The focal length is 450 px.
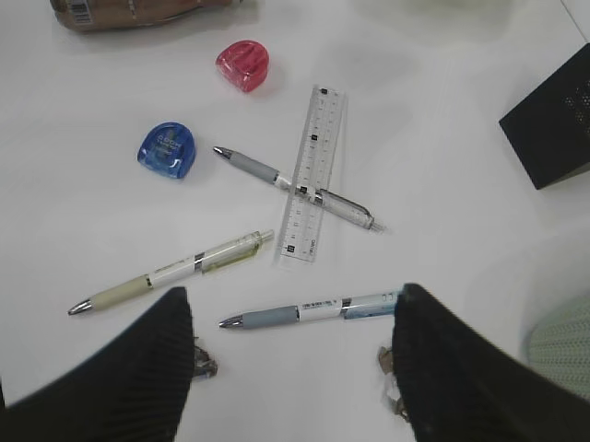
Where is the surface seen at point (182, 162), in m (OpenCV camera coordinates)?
(-0.086, -0.031, 0.342)

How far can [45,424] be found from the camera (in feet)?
0.206

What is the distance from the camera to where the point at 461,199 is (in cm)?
38.1

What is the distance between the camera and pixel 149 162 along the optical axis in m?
0.337

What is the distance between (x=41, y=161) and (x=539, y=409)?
1.195ft

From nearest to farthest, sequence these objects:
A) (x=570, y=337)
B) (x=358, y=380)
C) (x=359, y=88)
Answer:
(x=570, y=337) → (x=358, y=380) → (x=359, y=88)

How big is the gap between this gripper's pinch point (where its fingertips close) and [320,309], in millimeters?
211

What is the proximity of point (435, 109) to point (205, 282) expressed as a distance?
25.1cm

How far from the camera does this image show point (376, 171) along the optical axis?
0.379 metres

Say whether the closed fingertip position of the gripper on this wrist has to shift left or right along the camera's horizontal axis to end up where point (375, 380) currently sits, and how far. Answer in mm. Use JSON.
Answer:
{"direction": "right", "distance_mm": 57}

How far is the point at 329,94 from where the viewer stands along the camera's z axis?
1.304 feet

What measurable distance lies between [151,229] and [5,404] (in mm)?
142

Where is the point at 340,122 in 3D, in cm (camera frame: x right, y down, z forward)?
(3.7, -7.0, 38.9)

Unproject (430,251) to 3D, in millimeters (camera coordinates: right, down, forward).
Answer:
(106, 38, 362)

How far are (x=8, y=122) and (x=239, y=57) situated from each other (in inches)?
7.27

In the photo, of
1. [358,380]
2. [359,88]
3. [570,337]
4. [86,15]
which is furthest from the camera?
[359,88]

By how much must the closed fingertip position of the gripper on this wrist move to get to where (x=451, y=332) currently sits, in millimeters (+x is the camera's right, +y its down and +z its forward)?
(32, 0, -30)

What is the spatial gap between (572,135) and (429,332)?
0.316 metres

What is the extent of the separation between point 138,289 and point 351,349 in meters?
0.156

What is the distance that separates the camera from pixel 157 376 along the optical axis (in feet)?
0.294

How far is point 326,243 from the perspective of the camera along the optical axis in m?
0.352

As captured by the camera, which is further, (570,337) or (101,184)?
(101,184)

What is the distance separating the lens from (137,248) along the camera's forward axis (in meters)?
0.331

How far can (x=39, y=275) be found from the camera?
1.038 ft

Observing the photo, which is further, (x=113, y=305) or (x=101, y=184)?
(x=101, y=184)

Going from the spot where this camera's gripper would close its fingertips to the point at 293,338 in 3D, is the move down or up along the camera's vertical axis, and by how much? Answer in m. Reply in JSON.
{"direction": "down", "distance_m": 0.071}

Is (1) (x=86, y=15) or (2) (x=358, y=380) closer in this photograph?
(2) (x=358, y=380)
